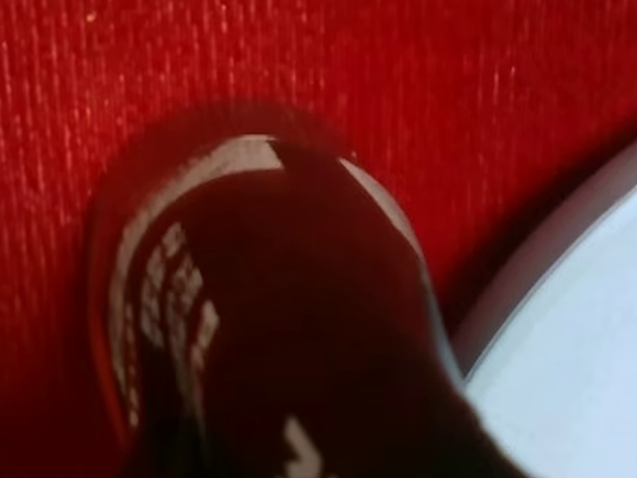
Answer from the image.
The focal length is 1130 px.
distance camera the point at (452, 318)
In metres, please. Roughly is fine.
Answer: 0.20 m
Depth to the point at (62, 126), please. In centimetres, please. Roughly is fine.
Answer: 18 cm
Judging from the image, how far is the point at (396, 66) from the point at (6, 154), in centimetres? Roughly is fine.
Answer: 6 cm
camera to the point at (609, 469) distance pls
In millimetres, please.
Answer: 212 mm
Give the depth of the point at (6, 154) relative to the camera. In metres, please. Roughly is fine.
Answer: 0.18 m
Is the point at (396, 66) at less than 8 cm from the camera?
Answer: no
